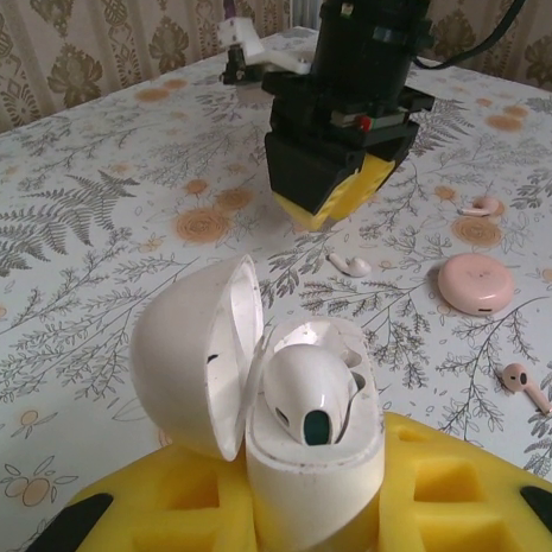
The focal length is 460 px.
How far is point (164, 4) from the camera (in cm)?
57.9
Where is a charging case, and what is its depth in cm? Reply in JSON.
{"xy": [315, 458], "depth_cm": 5.9}
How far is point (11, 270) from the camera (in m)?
0.325
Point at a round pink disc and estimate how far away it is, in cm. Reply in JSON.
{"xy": [475, 283], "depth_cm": 30.2}
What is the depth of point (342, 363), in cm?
7.1
